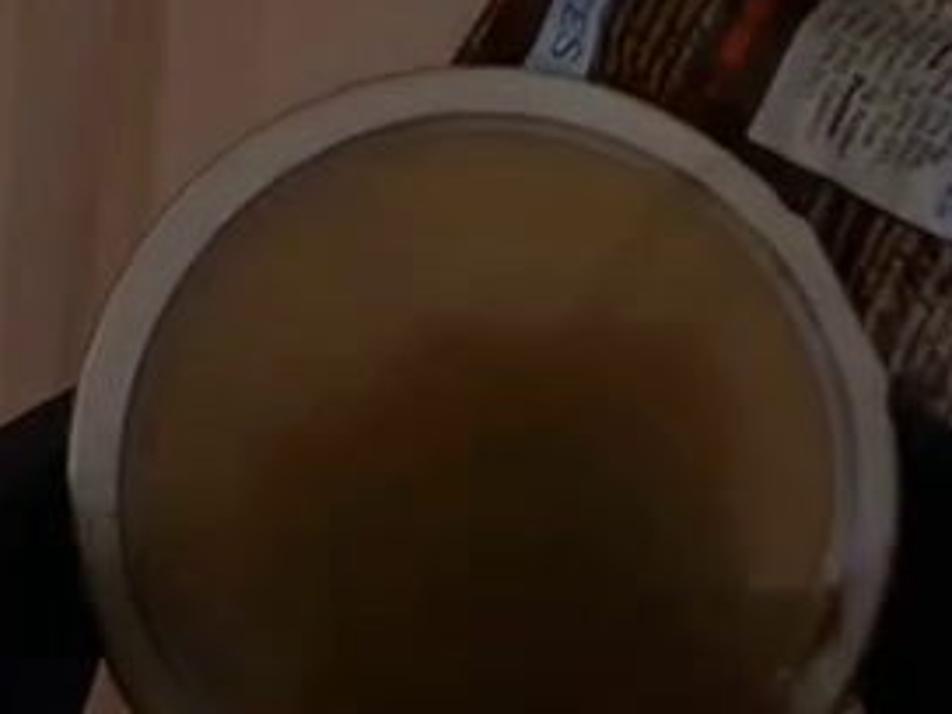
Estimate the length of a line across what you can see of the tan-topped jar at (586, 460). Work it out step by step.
True span ≈ 6.0 cm
Endpoints: (68, 460), (897, 460)
Span in pixels = 897 - 68 = 829 px
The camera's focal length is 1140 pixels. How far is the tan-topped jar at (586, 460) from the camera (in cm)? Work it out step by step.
Distance = focal length · true span / span in pixels = 1140 · 6.0 / 829 = 8.3 cm
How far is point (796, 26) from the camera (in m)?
0.172
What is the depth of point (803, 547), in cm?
8.0
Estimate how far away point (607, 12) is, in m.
0.165
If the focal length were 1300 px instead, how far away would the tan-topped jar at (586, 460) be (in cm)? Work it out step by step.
Distance = focal length · true span / span in pixels = 1300 · 6.0 / 829 = 9.4 cm
